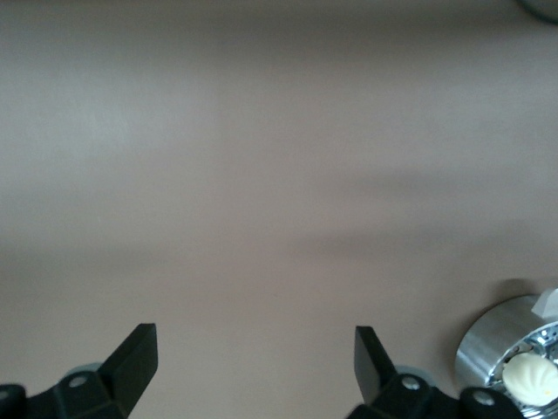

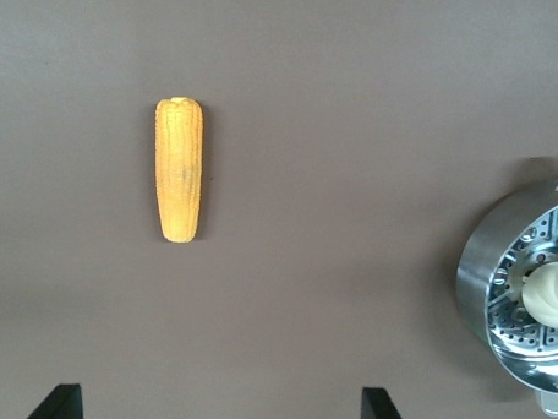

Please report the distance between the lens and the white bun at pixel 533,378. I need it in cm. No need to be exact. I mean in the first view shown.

52 cm.

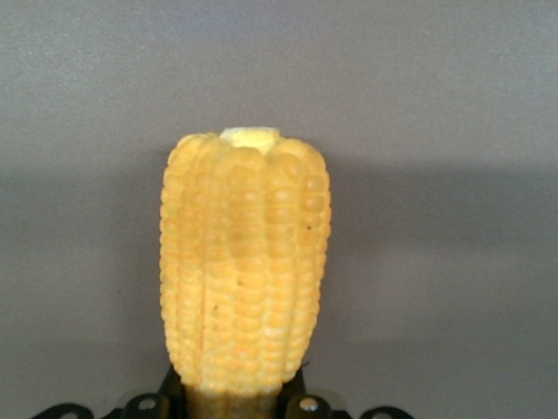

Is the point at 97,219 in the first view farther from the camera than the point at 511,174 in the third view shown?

Yes.

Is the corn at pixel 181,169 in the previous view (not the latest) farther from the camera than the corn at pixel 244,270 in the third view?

Yes.

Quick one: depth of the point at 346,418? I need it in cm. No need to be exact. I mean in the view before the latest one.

63 cm.

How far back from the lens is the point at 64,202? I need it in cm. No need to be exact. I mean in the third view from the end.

48 cm.

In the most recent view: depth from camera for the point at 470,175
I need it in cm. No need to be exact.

16 cm.

